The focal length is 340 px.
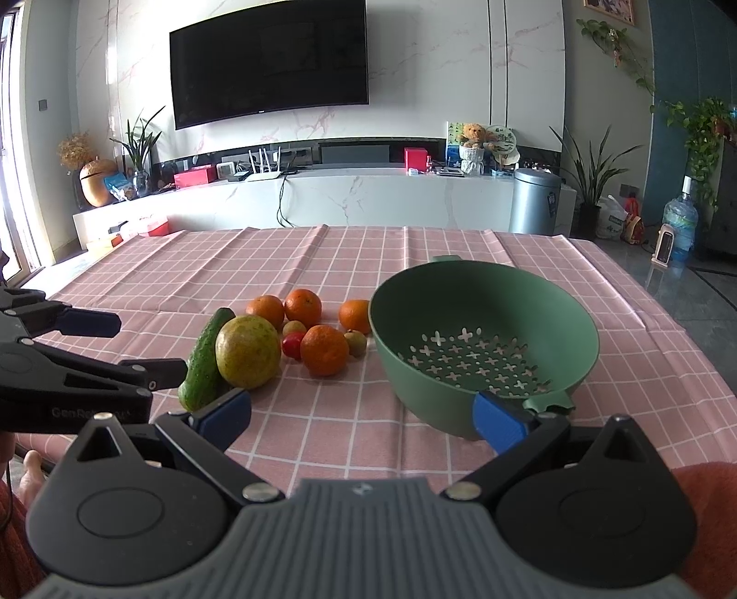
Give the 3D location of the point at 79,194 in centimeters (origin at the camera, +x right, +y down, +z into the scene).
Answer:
(-216.8, -88.4, 183.6)

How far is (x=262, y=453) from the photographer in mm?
250

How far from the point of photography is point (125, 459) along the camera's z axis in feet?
0.184

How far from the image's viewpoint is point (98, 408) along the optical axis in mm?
103

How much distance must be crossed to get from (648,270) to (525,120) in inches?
44.11

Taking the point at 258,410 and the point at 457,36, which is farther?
the point at 457,36

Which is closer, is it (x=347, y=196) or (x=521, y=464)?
(x=521, y=464)

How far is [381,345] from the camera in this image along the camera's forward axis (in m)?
0.235

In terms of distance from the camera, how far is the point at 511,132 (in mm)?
1657

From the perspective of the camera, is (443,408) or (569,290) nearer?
(443,408)

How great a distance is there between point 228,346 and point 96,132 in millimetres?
2786

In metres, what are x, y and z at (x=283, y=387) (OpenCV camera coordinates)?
(-0.076, 0.072, 0.314)

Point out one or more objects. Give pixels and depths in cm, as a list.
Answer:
- colander [484, 341]: 35.9 cm
- mango [248, 351]: 28.2 cm
- white TV cabinet [369, 194]: 174.1 cm
- metal bin [537, 201]: 142.8 cm

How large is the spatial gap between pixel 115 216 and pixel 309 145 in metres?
1.442

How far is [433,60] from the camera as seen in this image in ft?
4.955

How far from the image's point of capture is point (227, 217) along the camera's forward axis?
6.101ft

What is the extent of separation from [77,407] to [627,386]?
1.420 ft

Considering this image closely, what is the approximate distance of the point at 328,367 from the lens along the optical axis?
1.024 ft
